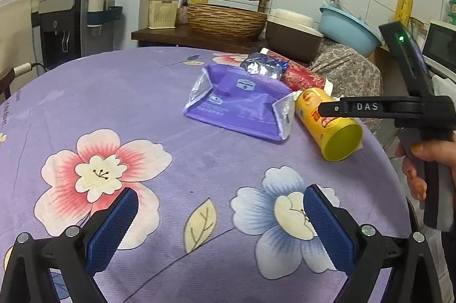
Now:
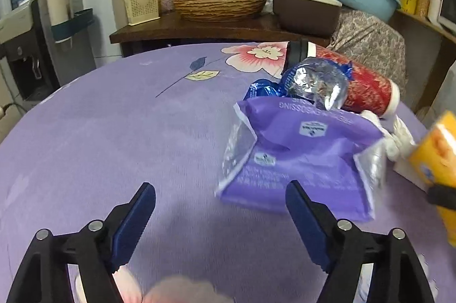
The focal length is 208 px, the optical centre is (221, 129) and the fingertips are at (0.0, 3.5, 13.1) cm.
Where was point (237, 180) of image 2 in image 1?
[197, 107]
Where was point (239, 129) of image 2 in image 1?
[202, 78]
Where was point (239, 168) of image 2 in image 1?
[198, 99]
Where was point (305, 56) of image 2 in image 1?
[258, 54]
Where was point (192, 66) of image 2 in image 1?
[188, 58]
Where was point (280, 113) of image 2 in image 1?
[227, 74]
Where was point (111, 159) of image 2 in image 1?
[123, 90]
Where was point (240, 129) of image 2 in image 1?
[202, 78]
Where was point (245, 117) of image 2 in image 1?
[206, 72]
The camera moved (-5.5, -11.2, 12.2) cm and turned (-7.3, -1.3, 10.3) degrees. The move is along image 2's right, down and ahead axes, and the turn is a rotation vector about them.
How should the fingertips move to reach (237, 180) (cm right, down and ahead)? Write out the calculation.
Match in image 1: (197, 107)
Lens distortion: small
With the camera's turn undone = (197, 107) rotated by (7.3, 1.3, -10.3) degrees = (195, 84)
Disparity in y = 84 - 180 = -96 px
Pixels from centre = 84 - 129 = -45 px
Depth = (focal length · move down - pixels from centre · move ahead) / disparity = (208 · (-11.2) - (-45) · 12.2) / (-96) = (-2329.6 - (-549)) / (-96) = -1780.6 / (-96) = 18.5 cm
Right of the camera ≈ 1.4 cm
Down from the camera ≈ 4.7 cm
Offset = (right, down, depth) - fingertips = (1.4, 4.7, 18.5) - (0.0, 3.5, 13.1) = (1.4, 1.2, 5.4) cm
If I closed now, would that point be between the fingertips? no
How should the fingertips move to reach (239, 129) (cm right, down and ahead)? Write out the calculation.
Match in image 1: (202, 78)
Lens distortion: small
With the camera's turn undone = (202, 78) rotated by (7.3, 1.3, -10.3) degrees = (195, 53)
Disparity in y = 53 - 129 = -76 px
Pixels from centre = 53 - 129 = -76 px
Depth = (focal length · move down - pixels from centre · move ahead) / disparity = (208 · (-11.2) - (-76) · 12.2) / (-76) = (-2329.6 - (-927.2)) / (-76) = -1402.4 / (-76) = 18.5 cm
Right of the camera = (x - centre x) · depth / focal length = (239 - 221) · 18.5 / 208 = 1.6 cm
Down from the camera = (y - centre y) · depth / focal length = (129 - 129) · 18.5 / 208 = 0.0 cm
Offset = (right, down, depth) - fingertips = (1.6, 0.0, 18.5) - (0.0, 3.5, 13.1) = (1.6, -3.5, 5.4) cm
If I closed now, would that point be between the fingertips? no
